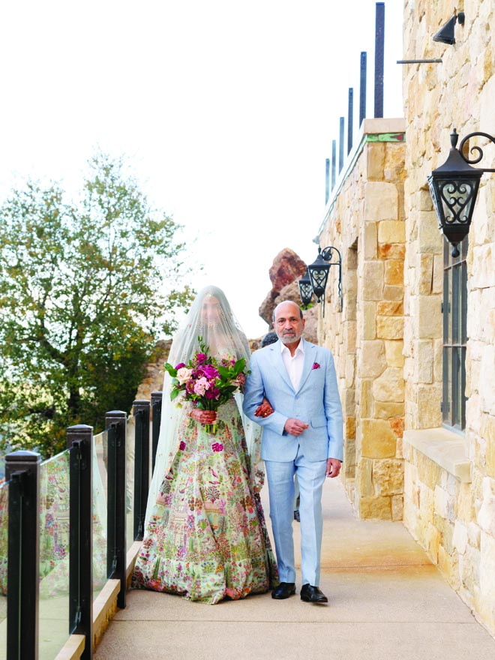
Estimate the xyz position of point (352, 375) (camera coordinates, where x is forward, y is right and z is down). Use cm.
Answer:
(919, 114, 49)

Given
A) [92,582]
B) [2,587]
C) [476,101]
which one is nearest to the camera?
[2,587]

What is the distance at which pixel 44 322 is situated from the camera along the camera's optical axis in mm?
17016

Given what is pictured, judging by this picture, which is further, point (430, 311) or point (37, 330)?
point (37, 330)

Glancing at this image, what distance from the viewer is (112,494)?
4.80 metres

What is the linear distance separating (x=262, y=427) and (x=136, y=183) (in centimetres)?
1301

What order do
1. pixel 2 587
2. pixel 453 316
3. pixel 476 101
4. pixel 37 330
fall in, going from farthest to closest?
pixel 37 330 > pixel 453 316 > pixel 476 101 > pixel 2 587

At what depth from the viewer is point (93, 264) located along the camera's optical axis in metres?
17.0

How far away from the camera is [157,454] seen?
534cm

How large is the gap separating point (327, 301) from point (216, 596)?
825 centimetres

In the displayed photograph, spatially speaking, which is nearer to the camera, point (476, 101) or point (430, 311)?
point (476, 101)

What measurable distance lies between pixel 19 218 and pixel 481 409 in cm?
1415

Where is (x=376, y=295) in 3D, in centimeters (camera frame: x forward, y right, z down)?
(790, 121, -32)

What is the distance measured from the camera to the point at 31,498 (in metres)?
2.88

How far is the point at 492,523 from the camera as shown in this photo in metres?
4.29

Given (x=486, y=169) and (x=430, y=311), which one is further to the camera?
(x=430, y=311)

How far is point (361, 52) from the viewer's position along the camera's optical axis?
31.9 feet

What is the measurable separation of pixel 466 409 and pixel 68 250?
12864 millimetres

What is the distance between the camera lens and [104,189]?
17.4 meters

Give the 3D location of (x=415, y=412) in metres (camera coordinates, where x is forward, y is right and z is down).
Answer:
(6.86, 1.36, 0.67)

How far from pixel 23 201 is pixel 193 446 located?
518 inches

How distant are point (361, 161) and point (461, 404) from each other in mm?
3161

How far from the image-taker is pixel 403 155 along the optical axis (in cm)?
779
